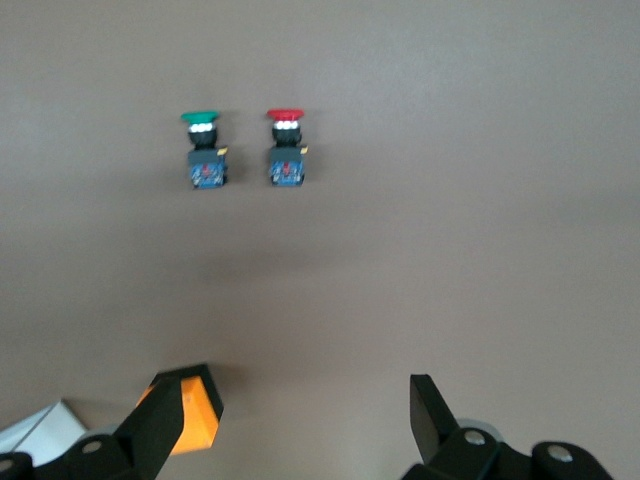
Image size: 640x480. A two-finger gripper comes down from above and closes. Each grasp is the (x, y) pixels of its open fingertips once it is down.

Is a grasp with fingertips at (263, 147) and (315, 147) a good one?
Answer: Yes

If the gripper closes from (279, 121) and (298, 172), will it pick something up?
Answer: No

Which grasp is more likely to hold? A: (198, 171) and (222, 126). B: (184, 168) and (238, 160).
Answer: B

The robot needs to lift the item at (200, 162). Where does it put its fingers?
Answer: [[184, 150], [235, 148]]

